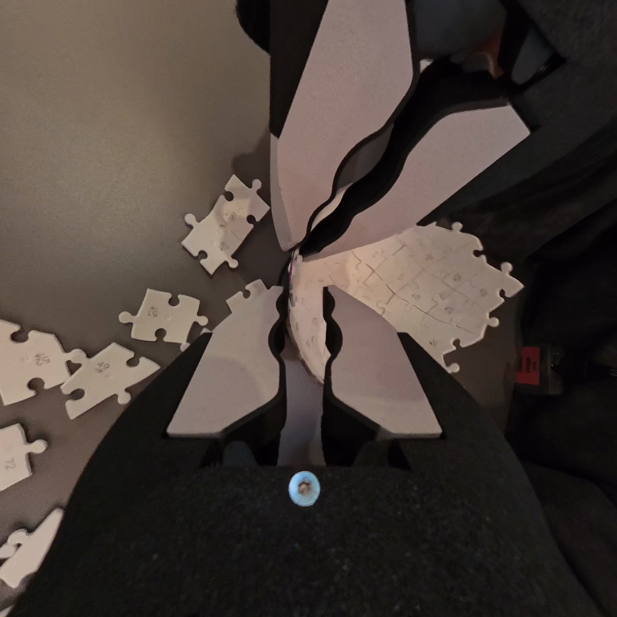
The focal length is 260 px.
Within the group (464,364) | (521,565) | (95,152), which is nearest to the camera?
(521,565)

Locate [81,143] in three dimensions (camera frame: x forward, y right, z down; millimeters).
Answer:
(124, -108, -79)

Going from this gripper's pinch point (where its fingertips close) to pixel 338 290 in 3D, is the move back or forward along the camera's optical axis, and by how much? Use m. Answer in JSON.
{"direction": "back", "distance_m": 0.023}

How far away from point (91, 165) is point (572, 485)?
45.9cm

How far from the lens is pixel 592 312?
0.30 meters

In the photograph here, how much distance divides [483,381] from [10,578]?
16.46 inches

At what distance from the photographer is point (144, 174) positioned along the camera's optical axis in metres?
0.14

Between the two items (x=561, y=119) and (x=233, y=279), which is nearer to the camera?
(x=561, y=119)

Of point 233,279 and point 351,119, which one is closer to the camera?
point 351,119

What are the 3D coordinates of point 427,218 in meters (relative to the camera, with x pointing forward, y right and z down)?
(0.097, 0.045, -0.034)

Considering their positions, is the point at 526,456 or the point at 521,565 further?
the point at 526,456

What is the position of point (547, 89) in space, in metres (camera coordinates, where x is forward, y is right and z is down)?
(0.064, 0.059, -0.054)

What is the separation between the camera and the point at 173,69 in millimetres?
142

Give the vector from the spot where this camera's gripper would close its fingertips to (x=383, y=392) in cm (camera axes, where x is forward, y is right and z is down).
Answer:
(-7.1, 2.2, 3.3)

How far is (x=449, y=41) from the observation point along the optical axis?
0.228 ft

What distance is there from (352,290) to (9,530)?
0.21 metres

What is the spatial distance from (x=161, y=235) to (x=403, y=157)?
0.13 m

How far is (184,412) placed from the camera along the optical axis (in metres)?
0.07

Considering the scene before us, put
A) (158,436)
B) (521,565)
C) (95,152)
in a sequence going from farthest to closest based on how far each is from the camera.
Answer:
(95,152) > (158,436) > (521,565)

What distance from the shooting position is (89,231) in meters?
0.13

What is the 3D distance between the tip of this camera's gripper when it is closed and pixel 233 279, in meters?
0.05

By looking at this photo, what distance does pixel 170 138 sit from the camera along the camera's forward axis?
0.469 ft

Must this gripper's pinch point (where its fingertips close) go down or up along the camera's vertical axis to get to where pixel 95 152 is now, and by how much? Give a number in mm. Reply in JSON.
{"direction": "up", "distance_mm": 67}

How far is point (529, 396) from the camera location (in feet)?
1.19

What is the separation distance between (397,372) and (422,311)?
114 millimetres

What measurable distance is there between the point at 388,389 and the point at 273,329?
0.148ft

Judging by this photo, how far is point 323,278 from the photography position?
170 millimetres
